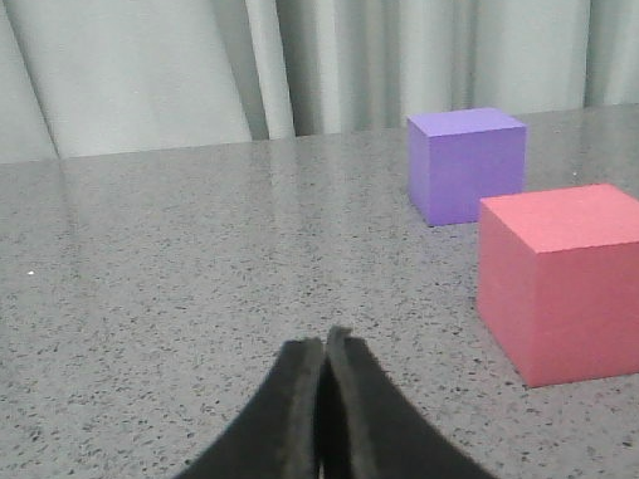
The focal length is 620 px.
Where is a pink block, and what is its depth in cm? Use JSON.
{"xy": [585, 269], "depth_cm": 22.5}
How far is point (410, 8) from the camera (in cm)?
60.7
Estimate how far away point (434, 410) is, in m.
0.235
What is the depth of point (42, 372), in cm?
27.9
